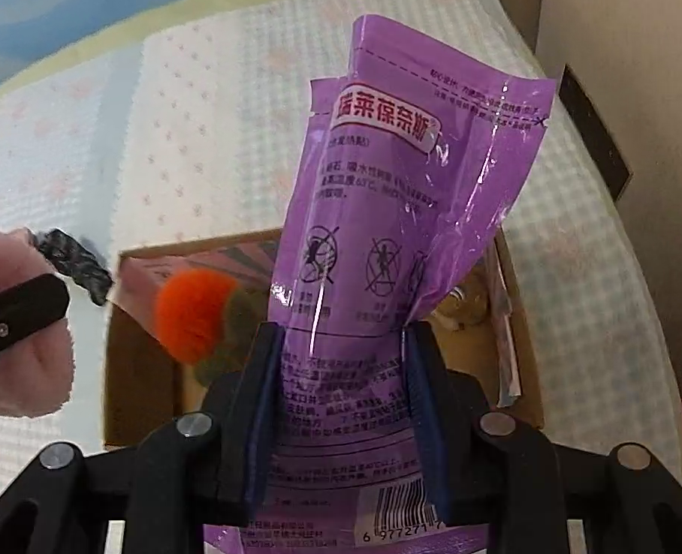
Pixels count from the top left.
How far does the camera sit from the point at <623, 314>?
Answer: 35.4 cm
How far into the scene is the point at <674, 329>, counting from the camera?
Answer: 54.6 cm
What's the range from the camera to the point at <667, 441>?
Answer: 30.3 cm
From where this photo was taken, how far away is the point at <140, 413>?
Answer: 35.1 cm
